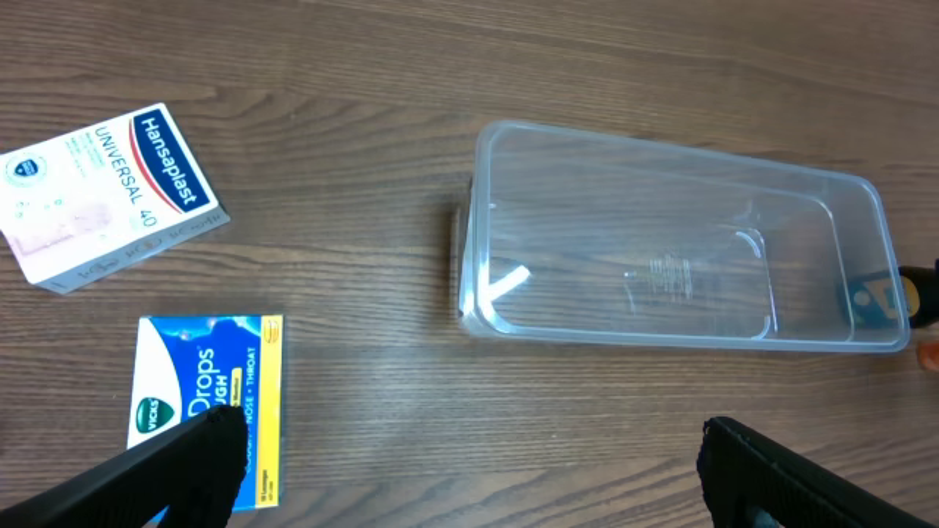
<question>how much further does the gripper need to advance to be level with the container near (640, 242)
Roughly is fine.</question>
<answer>31 cm.</answer>
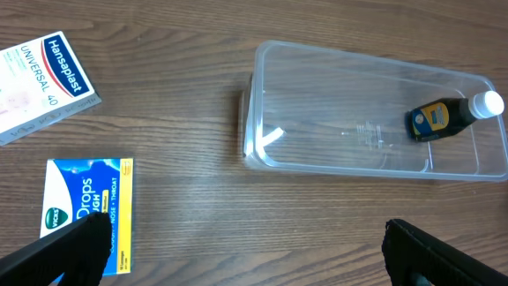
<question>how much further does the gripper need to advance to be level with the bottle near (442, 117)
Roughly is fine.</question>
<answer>27 cm.</answer>
